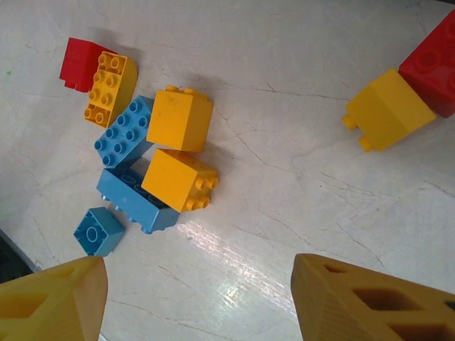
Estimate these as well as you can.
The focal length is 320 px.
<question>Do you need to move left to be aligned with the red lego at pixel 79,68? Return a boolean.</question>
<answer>true</answer>
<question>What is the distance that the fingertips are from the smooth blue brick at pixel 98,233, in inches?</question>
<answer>7.6 in</answer>
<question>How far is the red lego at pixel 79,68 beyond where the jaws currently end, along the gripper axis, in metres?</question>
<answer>0.210 m</answer>
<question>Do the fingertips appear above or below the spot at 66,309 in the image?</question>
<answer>above</answer>
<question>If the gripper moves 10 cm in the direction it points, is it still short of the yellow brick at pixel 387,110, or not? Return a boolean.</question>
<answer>false</answer>
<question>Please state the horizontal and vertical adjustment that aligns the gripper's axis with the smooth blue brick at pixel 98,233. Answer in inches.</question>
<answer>left: 3.2 in; down: 4.2 in</answer>
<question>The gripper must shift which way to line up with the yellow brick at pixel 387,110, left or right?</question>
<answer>right</answer>
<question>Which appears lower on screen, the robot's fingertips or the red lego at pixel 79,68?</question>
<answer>the robot's fingertips</answer>
